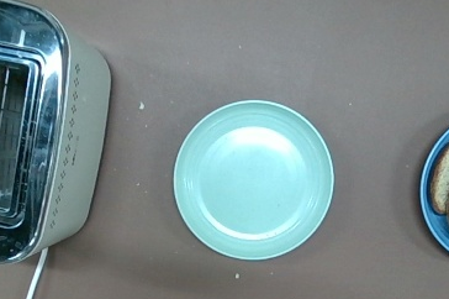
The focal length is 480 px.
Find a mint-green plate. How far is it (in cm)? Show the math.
Location: (253, 185)
Endpoints: (174, 179), (333, 179)
Apparent span = 333 - 174 = 159 px
True span ~ 20.0 cm
Distance from the camera = focal length * true span / apparent span = 480 * 20.0 / 159 = 60.4 cm
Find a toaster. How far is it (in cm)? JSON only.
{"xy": [6, 93], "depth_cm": 47.6}
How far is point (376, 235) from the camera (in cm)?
62.5
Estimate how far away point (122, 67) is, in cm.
61.5
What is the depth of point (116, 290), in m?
0.66
